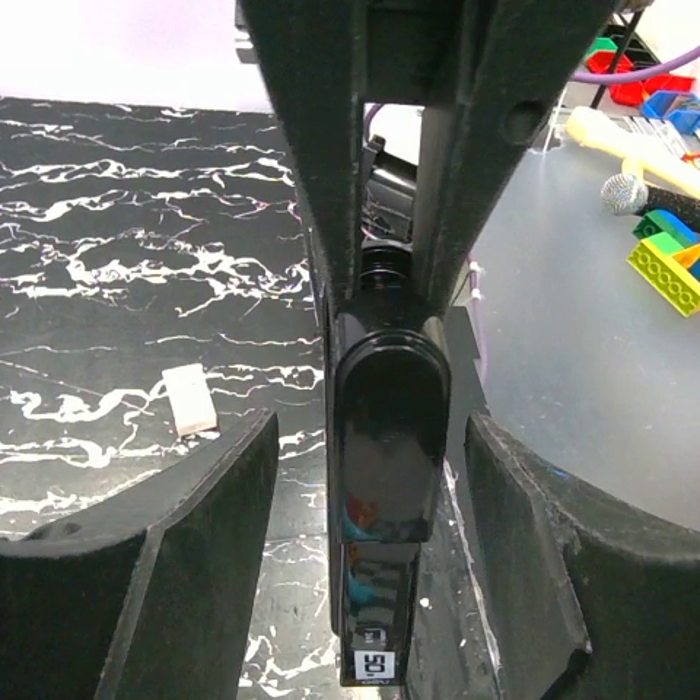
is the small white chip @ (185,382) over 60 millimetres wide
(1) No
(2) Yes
1
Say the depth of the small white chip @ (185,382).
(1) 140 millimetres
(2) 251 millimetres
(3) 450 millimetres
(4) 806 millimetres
3
